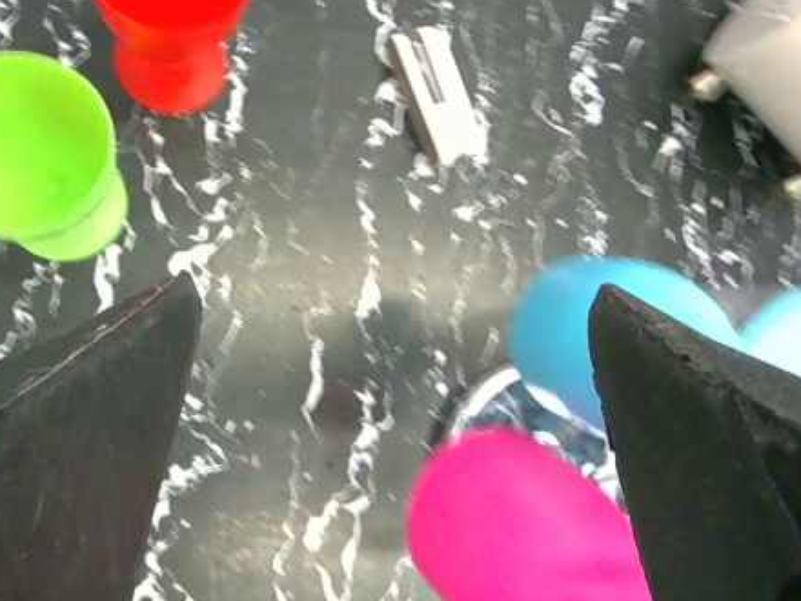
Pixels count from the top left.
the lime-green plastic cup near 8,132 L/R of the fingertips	left
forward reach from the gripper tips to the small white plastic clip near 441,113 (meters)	0.306
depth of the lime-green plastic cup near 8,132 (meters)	0.333
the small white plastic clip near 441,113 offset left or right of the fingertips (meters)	right by 0.031
